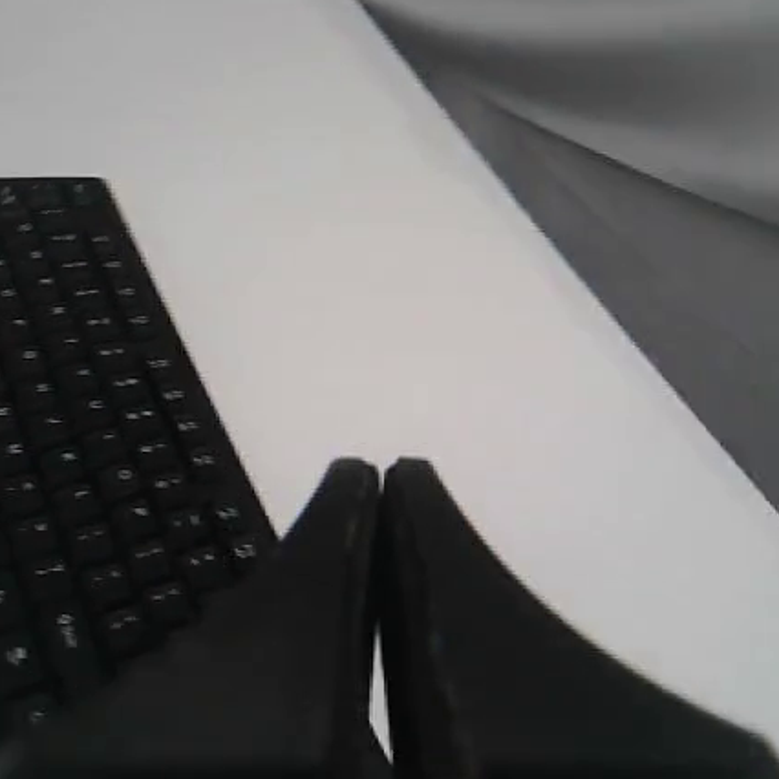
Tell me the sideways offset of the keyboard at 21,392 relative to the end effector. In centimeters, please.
Lining my fingers up with the keyboard at 21,392 takes a sideways move of 15 cm to the left.
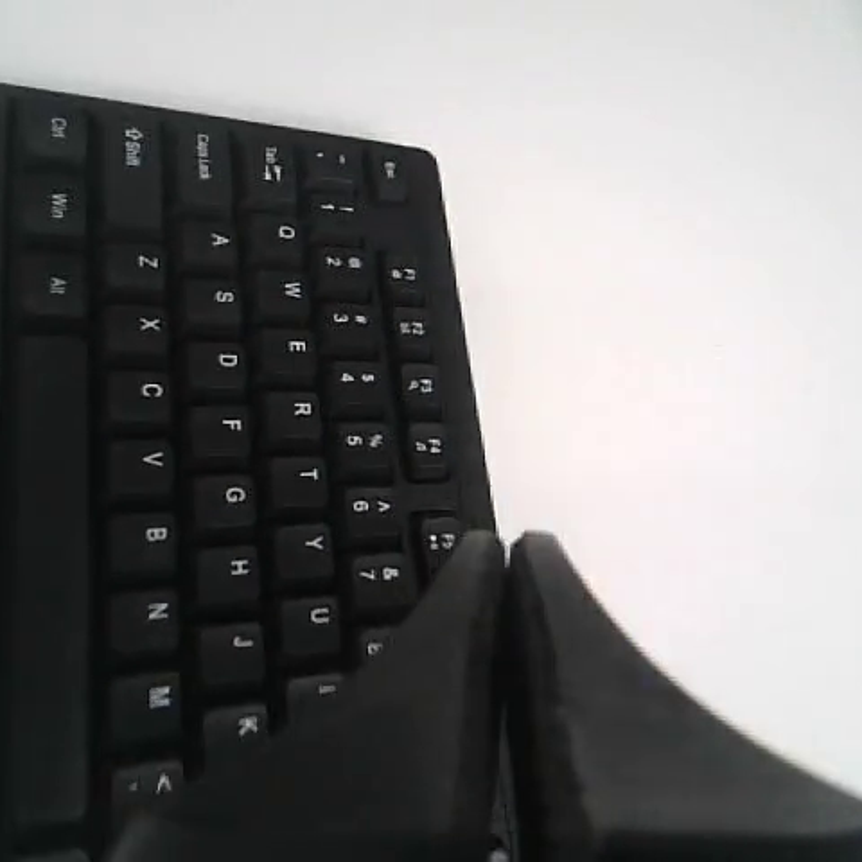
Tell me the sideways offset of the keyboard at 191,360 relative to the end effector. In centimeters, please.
Lining my fingers up with the keyboard at 191,360 takes a sideways move of 8 cm to the left.
